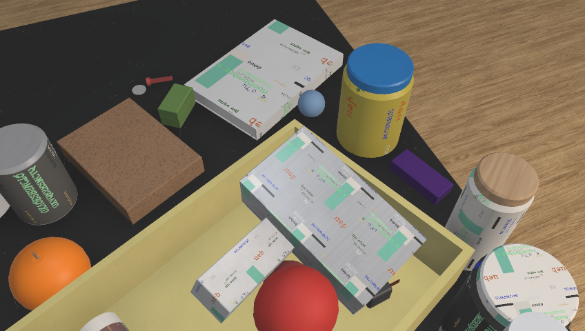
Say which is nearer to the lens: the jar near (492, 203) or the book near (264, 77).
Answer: jar
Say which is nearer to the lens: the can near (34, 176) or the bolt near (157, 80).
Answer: can
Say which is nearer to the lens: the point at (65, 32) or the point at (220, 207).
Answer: point at (220, 207)
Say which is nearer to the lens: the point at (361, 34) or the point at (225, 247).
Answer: point at (225, 247)
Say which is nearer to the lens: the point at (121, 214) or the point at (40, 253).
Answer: point at (40, 253)
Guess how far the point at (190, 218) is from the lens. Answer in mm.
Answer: 559
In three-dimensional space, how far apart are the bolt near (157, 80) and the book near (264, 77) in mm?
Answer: 166
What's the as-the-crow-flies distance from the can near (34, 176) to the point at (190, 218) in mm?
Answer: 176
